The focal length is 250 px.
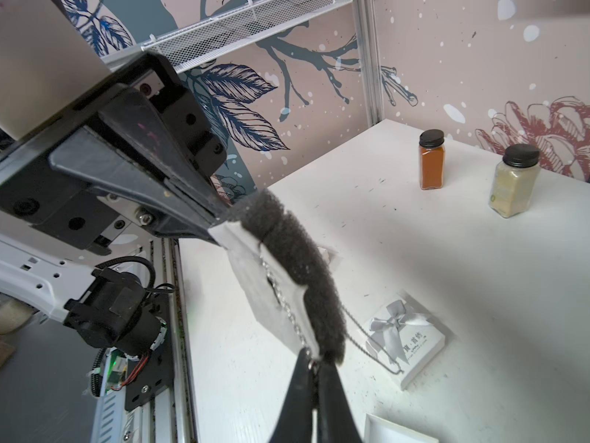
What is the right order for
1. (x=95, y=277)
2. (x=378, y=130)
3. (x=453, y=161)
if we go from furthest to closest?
(x=378, y=130) > (x=453, y=161) > (x=95, y=277)

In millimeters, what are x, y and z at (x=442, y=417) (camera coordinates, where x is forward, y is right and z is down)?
(261, 162, 199)

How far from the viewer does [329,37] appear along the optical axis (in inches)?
26.23

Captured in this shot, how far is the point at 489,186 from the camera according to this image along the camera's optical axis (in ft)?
1.485

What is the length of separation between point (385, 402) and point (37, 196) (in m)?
0.349

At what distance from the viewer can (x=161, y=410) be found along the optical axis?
380 millimetres

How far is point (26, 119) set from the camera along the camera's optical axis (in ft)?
0.384

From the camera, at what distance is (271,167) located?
2.531ft

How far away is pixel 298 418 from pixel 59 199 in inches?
5.32

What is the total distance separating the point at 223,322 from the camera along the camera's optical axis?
0.451 meters

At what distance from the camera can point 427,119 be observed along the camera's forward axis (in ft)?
2.165

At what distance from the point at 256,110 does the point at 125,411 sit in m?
0.630

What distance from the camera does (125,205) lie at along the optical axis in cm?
13.8

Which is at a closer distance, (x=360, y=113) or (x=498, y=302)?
(x=498, y=302)

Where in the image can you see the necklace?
(286, 306)

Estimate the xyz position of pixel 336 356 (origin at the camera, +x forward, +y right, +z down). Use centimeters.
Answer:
(8.5, 1.4, 4.3)

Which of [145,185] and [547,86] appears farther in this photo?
[547,86]

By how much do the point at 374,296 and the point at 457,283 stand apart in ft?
0.399
